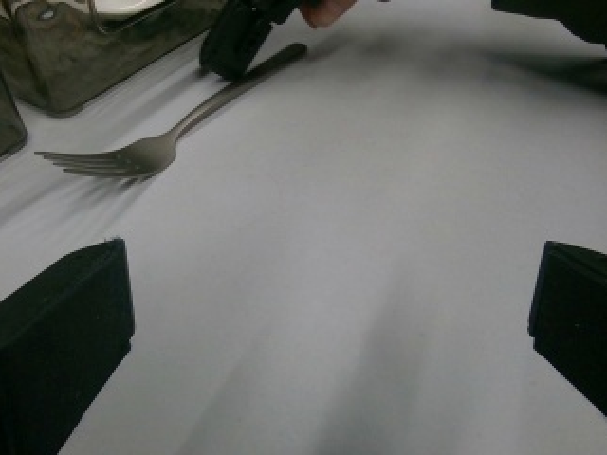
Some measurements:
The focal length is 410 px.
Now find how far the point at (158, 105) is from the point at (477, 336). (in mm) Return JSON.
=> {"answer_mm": 190}
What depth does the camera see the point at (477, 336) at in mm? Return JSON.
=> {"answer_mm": 154}
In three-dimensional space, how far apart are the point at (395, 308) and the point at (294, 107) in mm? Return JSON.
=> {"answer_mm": 131}
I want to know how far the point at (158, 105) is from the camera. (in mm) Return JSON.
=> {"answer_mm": 219}
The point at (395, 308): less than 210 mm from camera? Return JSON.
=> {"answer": true}
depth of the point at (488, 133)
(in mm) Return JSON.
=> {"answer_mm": 242}
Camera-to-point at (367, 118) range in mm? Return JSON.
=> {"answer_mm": 235}
